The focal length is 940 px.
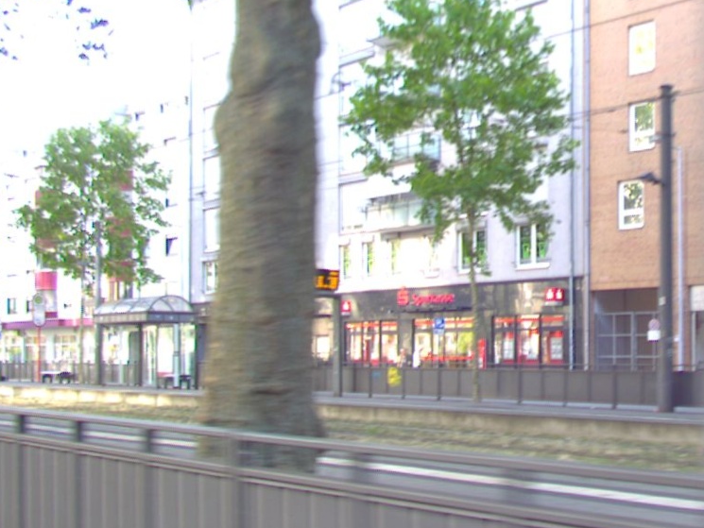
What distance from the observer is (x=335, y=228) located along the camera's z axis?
46786 millimetres

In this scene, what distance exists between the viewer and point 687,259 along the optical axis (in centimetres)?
3135

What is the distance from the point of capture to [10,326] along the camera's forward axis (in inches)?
2881

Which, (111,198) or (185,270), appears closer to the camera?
(111,198)

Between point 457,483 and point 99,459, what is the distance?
5004mm

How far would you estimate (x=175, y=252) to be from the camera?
61.0 m

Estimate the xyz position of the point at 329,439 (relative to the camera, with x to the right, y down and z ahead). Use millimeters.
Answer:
(-153, 1280, 7152)

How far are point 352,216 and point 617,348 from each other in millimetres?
15421

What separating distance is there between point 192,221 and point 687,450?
4544 cm

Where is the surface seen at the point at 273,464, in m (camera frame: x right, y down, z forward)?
(-0.50, 1.31, 6.45)

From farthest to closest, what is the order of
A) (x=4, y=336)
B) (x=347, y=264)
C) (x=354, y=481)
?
(x=4, y=336)
(x=347, y=264)
(x=354, y=481)

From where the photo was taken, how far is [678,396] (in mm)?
18425

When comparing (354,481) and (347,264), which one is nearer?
(354,481)

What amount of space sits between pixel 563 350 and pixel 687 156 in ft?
28.3

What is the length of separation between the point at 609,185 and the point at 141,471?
27249 millimetres

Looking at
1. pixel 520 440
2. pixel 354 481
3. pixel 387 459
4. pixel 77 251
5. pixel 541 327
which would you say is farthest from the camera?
pixel 77 251

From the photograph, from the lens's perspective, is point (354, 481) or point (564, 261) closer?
point (354, 481)

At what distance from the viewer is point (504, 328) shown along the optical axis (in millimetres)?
38928

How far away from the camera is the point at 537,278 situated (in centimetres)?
3660

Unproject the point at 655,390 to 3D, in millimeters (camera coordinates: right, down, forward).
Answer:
(6346, 2558, 18956)

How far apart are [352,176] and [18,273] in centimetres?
3837

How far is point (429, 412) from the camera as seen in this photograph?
19547 millimetres

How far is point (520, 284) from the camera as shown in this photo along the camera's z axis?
3740 cm
